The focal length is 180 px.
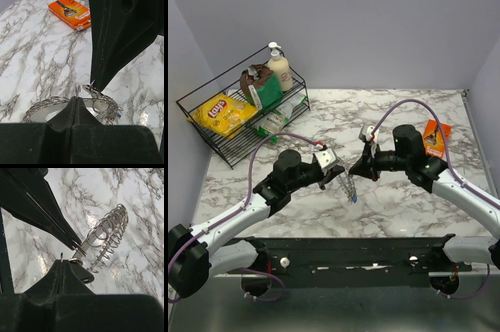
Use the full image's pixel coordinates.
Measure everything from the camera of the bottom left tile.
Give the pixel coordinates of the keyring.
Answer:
(108, 236)

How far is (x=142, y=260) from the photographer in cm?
34.9

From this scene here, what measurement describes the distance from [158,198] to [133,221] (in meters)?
0.077

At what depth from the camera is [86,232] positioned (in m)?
0.378

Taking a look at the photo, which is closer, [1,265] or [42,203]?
[42,203]

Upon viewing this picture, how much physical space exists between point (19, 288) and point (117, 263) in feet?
0.685

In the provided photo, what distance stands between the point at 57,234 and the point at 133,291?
23.7 cm

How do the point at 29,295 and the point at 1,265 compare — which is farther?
the point at 1,265

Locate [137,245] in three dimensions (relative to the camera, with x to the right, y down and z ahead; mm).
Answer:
(111, -10, 358)

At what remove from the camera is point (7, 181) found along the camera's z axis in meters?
0.111

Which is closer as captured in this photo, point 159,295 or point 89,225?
point 159,295

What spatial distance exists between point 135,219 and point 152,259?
89 millimetres

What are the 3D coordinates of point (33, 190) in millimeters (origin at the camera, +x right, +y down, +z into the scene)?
(-36, -44, 124)

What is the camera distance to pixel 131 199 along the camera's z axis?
387 mm

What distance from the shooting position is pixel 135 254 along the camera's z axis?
35.4 cm

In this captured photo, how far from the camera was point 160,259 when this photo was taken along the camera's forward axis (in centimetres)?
34.6

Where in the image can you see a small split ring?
(61, 258)

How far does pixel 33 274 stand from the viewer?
1.204ft

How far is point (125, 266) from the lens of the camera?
0.349m
